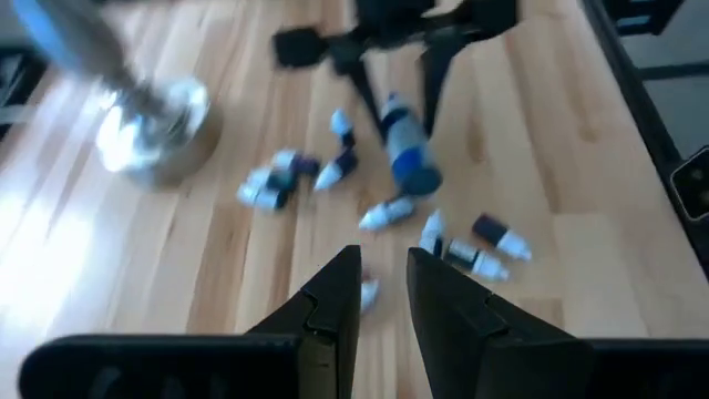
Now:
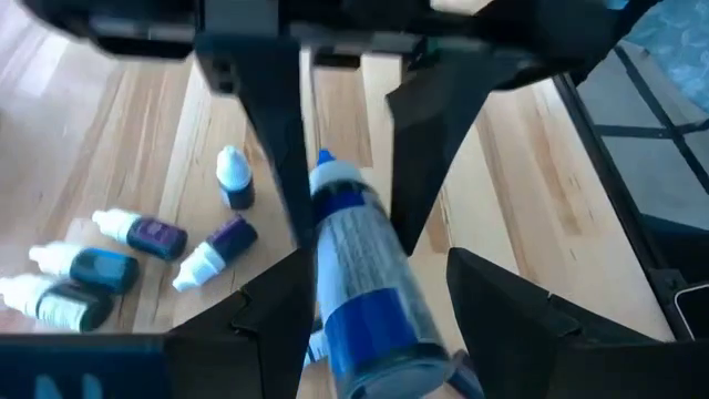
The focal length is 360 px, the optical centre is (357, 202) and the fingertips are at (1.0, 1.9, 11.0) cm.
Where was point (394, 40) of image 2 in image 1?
[416, 33]
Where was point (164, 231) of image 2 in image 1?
[307, 161]
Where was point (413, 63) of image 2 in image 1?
[429, 43]
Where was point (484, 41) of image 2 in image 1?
[457, 24]
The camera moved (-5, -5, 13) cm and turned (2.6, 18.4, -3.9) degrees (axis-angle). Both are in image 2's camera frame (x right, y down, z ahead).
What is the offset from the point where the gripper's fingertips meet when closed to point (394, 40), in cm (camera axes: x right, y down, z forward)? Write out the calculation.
Match in image 1: (416, 33)
Lens distortion: small
With the camera's turn undone = (416, 33) rotated by (-2.6, -18.4, 3.9) degrees = (310, 54)
Shift in x = 310 - 394 = -84 px
Pixels from centre = 310 - 357 = -47 px
Depth = (focal length * move right - pixels from centre * move ahead) / shift = (360 * (-5) - (-47) * 13) / (-84) = (-1800 - (-611)) / (-84) = -1189 / (-84) = 14.2 cm
Right of the camera = (x - centre x) * depth / focal length = (394 - 357) * 14.2 / 360 = 1.5 cm
Down from the camera = (y - centre y) * depth / focal length = (40 - 202) * 14.2 / 360 = -6.4 cm
From the fingertips = (right, down, depth) - fingertips = (1.5, -6.4, 14.2) - (1.0, 1.9, 11.0) = (0.5, -8.3, 3.2) cm
Would the fingertips close on that exact spot? no
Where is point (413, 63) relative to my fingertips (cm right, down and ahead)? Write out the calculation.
Match in image 1: (429, 43)
Lens distortion: small
With the camera's turn undone = (429, 43) rotated by (-2.6, -18.4, 3.9) degrees = (322, 66)
Shift in x = 322 - 413 = -91 px
Pixels from centre = 322 - 357 = -35 px
Depth = (focal length * move right - pixels from centre * move ahead) / shift = (360 * (-5) - (-35) * 13) / (-91) = (-1800 - (-455)) / (-91) = -1345 / (-91) = 14.8 cm
Right of the camera = (x - centre x) * depth / focal length = (413 - 357) * 14.8 / 360 = 2.3 cm
Down from the camera = (y - centre y) * depth / focal length = (63 - 202) * 14.8 / 360 = -5.7 cm
From the fingertips = (right, down, depth) - fingertips = (2.3, -5.7, 14.8) - (1.0, 1.9, 11.0) = (1.3, -7.6, 3.8) cm
Would the fingertips close on that exact spot? no
